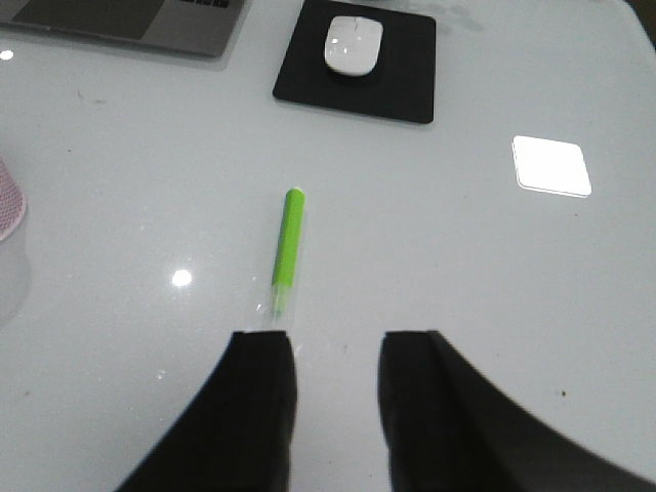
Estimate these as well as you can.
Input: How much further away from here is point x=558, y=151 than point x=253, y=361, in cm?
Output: 39.6 cm
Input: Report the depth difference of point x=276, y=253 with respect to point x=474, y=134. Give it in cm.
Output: -10.9 cm
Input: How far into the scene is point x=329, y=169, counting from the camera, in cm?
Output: 45.3 cm
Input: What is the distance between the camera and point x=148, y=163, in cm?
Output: 43.6 cm
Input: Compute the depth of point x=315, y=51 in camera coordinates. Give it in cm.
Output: 55.7 cm
